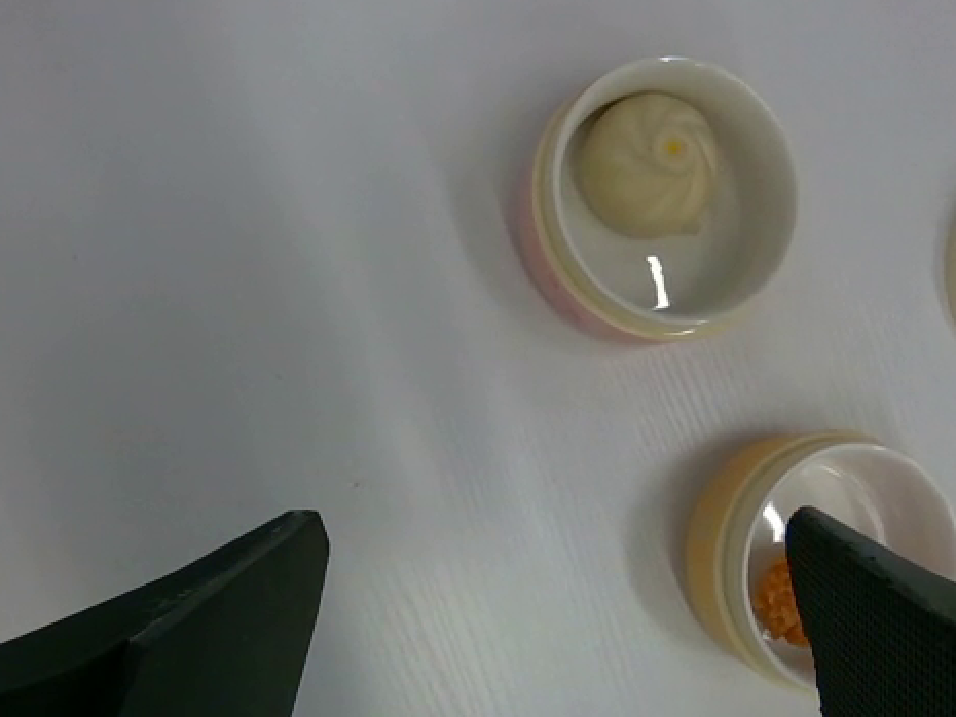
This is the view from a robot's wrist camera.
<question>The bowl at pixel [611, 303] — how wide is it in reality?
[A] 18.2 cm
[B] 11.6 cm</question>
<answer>[B] 11.6 cm</answer>
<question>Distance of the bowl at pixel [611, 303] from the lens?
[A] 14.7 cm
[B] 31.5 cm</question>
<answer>[B] 31.5 cm</answer>
